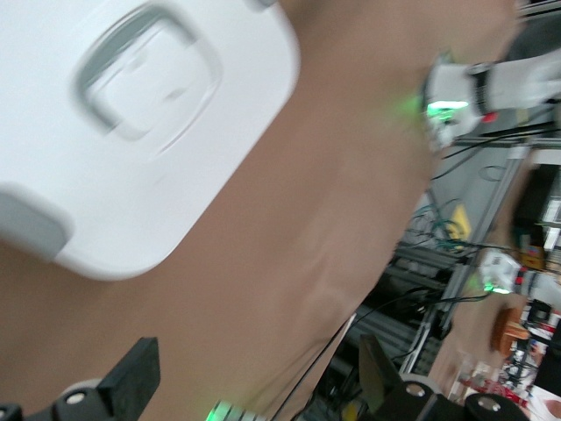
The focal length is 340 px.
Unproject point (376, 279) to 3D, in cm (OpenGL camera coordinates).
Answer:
(24.8, -17.3, -90.2)

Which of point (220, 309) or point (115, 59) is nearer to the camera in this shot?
point (115, 59)

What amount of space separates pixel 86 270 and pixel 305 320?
526mm

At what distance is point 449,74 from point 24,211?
39.22 inches

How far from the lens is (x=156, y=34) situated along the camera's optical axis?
0.298m

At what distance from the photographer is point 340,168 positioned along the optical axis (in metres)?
0.728

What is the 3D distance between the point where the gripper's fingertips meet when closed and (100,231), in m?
0.201

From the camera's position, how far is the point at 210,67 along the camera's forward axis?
33.6cm

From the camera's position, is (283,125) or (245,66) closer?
(245,66)

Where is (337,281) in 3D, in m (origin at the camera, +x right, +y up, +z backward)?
(0.125, -0.157, -0.788)

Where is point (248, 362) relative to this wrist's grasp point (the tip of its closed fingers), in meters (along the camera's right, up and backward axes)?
(-0.056, -0.221, -0.483)

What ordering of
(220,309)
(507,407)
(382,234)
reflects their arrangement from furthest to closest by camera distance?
(382,234), (220,309), (507,407)

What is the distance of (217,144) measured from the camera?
35.5 cm

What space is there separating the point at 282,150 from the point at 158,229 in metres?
0.336

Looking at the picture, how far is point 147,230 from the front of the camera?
31.9 cm

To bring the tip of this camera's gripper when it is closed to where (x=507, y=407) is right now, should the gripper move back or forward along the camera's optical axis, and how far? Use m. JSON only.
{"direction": "back", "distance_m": 0.072}

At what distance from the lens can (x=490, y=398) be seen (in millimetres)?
96

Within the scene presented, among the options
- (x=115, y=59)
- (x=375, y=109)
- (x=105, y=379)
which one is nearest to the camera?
(x=105, y=379)

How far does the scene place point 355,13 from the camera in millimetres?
677

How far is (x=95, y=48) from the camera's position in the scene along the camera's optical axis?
26.9 centimetres

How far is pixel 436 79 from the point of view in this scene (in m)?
0.924

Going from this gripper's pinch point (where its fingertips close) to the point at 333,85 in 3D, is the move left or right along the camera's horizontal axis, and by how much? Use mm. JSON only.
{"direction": "right", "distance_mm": 110}

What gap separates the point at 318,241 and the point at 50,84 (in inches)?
21.72

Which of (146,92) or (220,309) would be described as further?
(220,309)

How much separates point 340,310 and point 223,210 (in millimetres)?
428

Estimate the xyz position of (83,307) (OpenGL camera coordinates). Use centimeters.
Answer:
(-26.0, -12.1, -43.9)

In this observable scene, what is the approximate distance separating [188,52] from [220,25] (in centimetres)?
4.7
